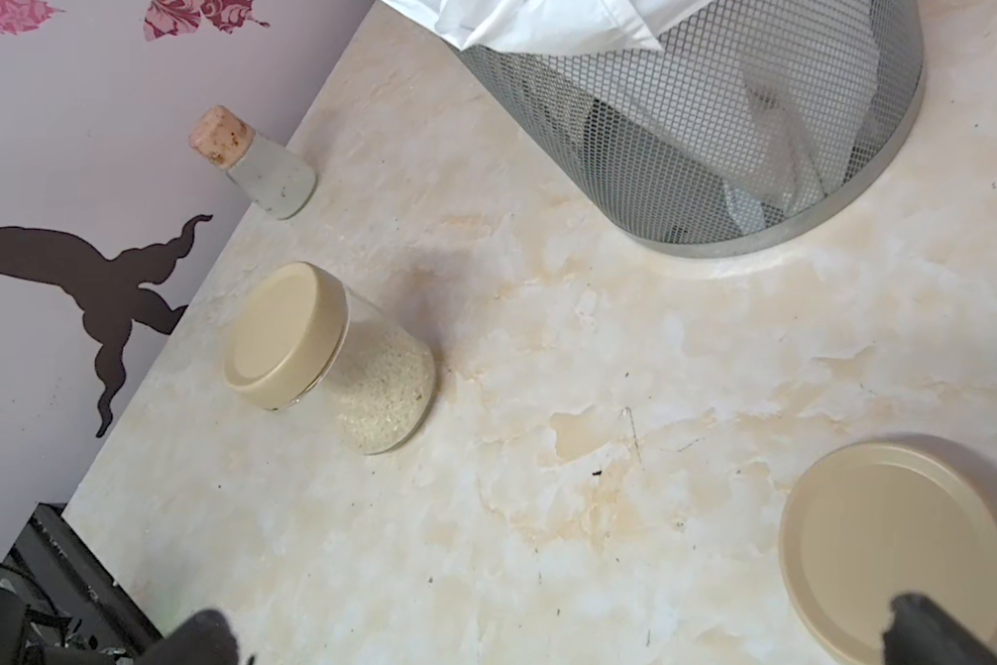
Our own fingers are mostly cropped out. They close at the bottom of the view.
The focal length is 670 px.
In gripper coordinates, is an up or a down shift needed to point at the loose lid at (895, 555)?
Down
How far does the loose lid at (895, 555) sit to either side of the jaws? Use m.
Right by 0.128 m
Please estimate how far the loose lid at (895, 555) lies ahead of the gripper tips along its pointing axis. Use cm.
About 12.3 cm
